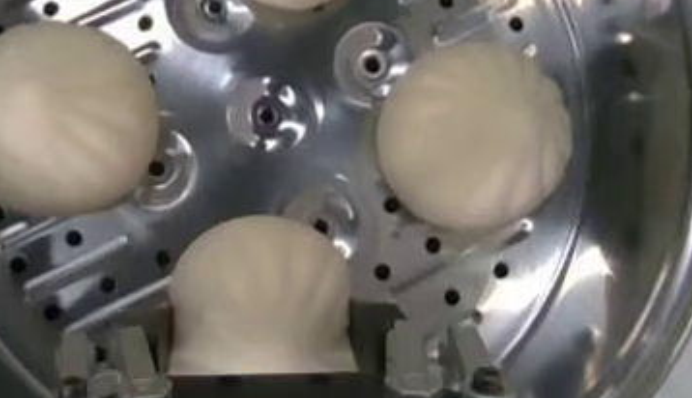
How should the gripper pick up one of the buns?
Support it gently from below or squeeze it only lightly, because a soft bun can dent or tear.
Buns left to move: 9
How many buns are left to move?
There are 9 buns left to move.
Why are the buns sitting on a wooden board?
They aren't on a wooden board; they're on a shiny metal surface with holes in it.
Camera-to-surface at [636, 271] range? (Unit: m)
0.24 m.
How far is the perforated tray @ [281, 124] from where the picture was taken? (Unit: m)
0.27 m.
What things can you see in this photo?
Pale, pleated buns, a shiny metal tray with holes in it, and parts of a gripper at the bottom edge.
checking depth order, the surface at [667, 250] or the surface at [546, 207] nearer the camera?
The surface at [667, 250].
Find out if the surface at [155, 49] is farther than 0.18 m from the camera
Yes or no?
Yes.
